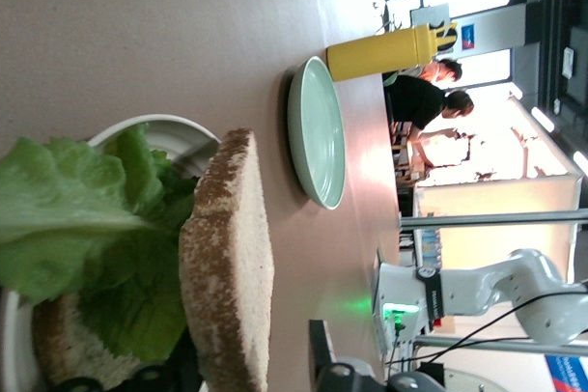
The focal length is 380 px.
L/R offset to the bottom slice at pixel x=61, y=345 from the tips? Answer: 7.7 cm left.
